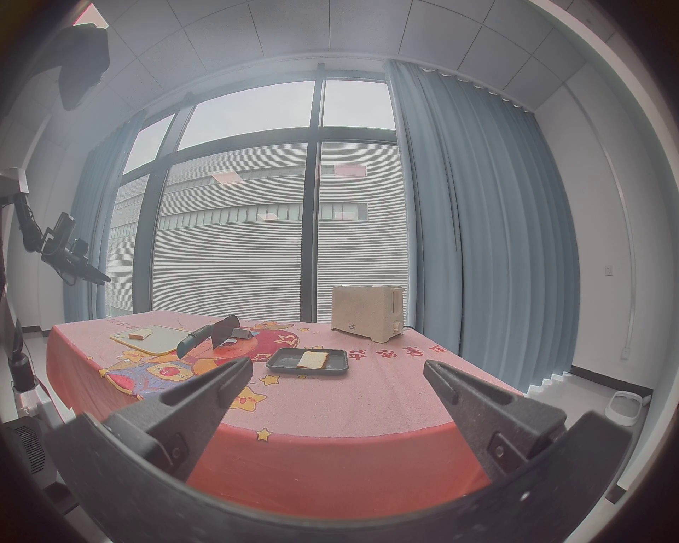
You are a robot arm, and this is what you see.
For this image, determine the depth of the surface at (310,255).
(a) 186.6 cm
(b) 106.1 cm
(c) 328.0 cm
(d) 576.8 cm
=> (b)
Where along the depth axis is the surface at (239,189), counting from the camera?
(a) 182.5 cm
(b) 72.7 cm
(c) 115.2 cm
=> (c)
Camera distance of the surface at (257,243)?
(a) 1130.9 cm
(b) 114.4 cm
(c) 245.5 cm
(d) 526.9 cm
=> (b)
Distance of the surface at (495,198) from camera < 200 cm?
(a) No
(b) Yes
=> (b)
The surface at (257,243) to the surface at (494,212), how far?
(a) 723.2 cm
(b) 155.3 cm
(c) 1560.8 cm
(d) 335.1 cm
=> (b)
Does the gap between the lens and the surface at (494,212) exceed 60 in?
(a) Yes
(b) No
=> (b)
